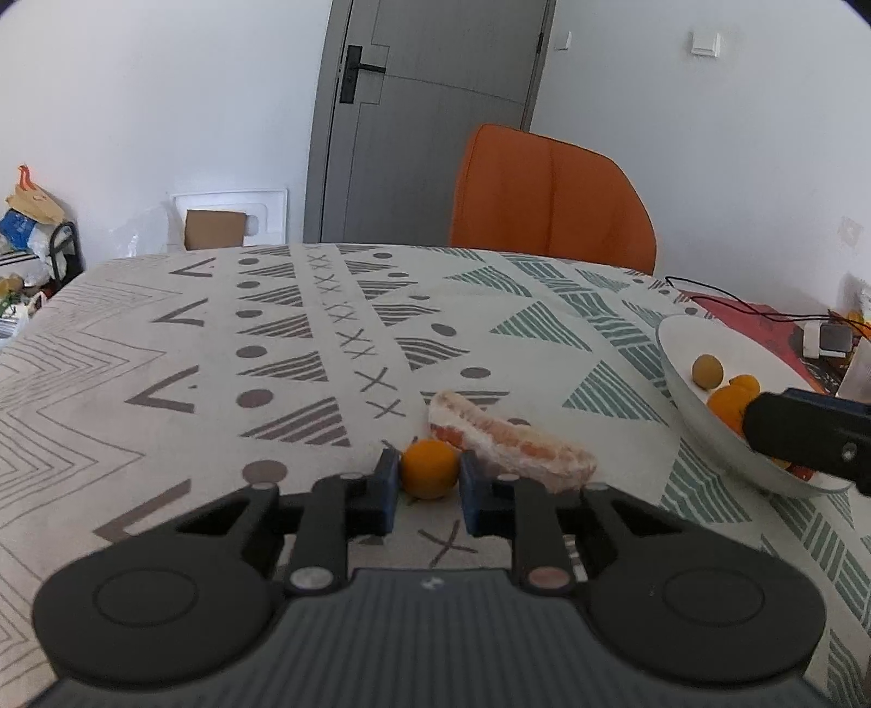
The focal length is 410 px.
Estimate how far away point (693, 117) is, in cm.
77.4
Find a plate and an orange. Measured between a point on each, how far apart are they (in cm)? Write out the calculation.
Plate: at (685, 337), depth: about 28.4 cm
Orange: at (430, 463), depth: about 14.4 cm
Difference in the image plane: about 21.5 cm
Depth difference = 28.4 - 14.4 = 14.0 cm
Total distance = sqrt(difference in the image plane^2 + depth difference^2) = sqrt(21.5^2 + 14.0^2) = 25.7 cm
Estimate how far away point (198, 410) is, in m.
0.172
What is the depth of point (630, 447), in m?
0.205
